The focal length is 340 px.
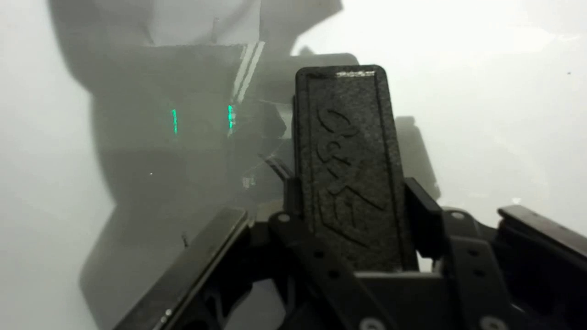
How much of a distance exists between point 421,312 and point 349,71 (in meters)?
0.14

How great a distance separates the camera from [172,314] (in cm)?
7.8

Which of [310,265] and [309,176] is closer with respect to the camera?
[310,265]

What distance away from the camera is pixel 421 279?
9.4 centimetres

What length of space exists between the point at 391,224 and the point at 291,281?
6.7 cm

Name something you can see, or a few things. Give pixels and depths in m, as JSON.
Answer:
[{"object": "dark grey eraser", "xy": [346, 147], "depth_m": 0.168}]

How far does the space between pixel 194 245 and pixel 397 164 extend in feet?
0.34

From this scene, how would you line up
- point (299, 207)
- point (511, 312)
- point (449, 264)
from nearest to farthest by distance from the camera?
point (511, 312), point (449, 264), point (299, 207)

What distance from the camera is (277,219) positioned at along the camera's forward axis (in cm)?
12.2

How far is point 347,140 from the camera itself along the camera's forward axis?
0.556 feet

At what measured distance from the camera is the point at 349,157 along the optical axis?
0.543 ft

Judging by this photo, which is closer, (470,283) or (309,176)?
(470,283)

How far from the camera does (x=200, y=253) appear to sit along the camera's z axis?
0.330 ft

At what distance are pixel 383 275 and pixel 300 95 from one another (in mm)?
112

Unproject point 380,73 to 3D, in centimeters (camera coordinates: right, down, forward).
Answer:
(4.9, -5.1, 18.6)

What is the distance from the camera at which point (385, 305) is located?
0.09 m

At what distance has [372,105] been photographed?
180 mm

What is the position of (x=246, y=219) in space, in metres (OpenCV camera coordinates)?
(-0.016, 0.019, 0.119)
